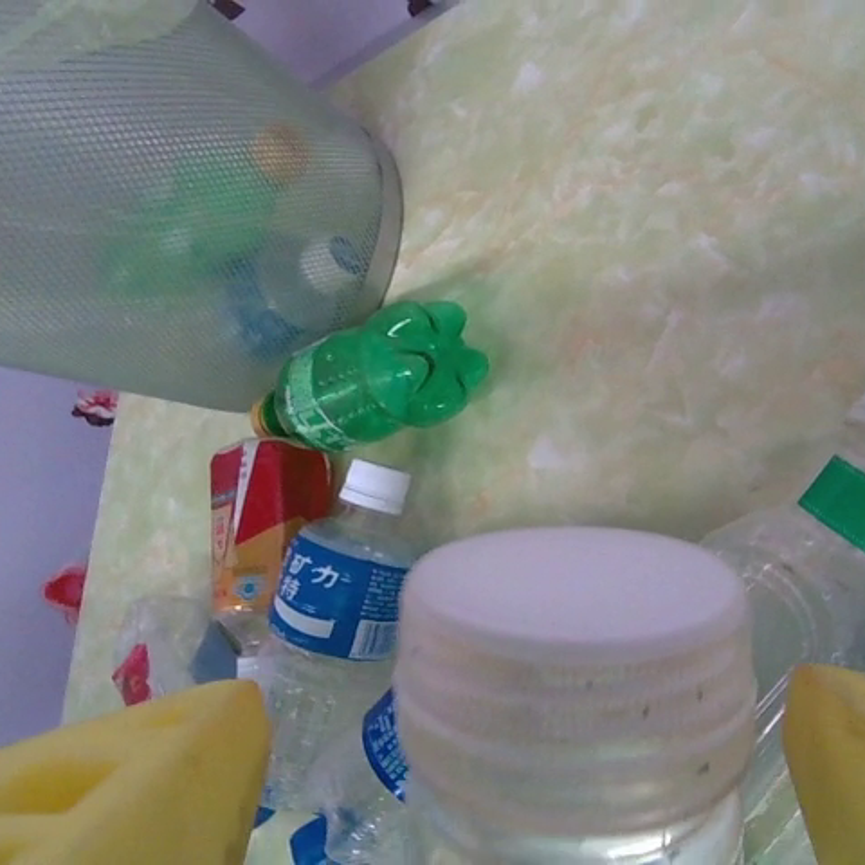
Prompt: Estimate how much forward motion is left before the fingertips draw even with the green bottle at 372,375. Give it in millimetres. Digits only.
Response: 238

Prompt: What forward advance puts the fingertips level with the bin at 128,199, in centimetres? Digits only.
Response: 25.3

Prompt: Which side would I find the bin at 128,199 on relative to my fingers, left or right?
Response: left

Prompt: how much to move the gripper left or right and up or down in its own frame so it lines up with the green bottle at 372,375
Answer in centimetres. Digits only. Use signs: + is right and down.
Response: -6.7, 4.0

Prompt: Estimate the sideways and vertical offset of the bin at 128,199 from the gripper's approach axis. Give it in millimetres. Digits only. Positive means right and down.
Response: -171, -38

